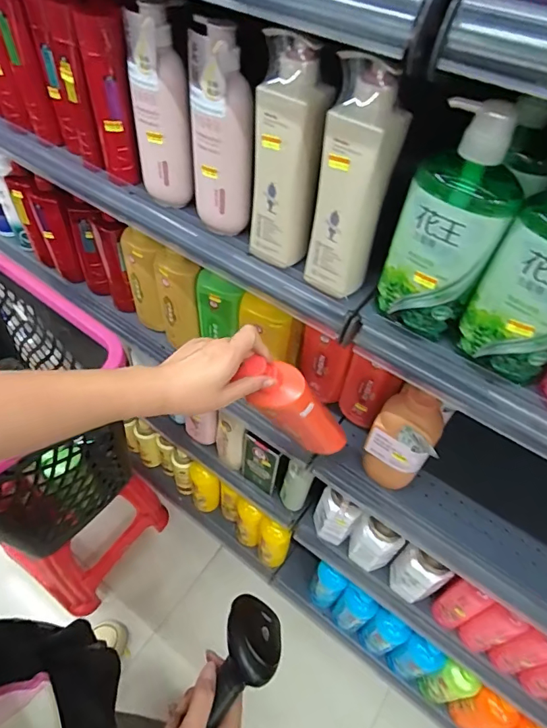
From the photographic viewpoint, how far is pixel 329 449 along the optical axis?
674 mm

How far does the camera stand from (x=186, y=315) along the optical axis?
0.809 metres

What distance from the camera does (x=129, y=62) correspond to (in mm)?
490

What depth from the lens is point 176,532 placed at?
1.415 meters

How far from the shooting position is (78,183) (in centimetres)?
68.5

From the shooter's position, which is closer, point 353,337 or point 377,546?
point 353,337

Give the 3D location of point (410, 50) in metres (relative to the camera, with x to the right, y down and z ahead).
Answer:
(0.091, -0.210, 0.299)

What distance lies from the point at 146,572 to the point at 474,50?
144.5cm

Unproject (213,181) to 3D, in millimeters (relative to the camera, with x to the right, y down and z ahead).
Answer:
(-70, -212, 519)

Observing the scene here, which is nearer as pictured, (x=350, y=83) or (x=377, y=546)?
(x=350, y=83)

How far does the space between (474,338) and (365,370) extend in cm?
25.9

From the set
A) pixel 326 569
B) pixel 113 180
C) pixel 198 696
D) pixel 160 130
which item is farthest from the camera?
pixel 326 569

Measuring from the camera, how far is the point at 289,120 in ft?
1.374

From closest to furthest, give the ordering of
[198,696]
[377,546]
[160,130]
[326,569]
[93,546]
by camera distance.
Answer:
[198,696]
[160,130]
[377,546]
[326,569]
[93,546]

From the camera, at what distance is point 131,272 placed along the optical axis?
813 mm

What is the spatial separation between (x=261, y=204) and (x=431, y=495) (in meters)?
0.522

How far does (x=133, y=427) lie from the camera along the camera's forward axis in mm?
1275

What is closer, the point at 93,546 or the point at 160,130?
the point at 160,130

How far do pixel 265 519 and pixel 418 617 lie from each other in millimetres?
402

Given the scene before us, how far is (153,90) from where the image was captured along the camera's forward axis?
49.3cm

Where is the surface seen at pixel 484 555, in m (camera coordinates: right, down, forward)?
(0.317, 0.289, 0.674)

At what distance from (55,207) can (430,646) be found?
3.785ft

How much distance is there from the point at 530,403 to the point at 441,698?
0.895 meters
